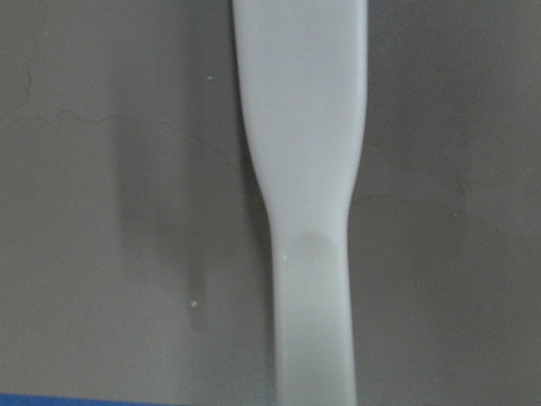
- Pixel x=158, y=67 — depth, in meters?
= 0.168
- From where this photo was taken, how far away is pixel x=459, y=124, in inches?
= 6.7
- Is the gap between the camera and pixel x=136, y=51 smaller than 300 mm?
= Yep
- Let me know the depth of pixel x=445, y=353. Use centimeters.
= 18.7
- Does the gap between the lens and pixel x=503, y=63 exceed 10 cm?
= Yep
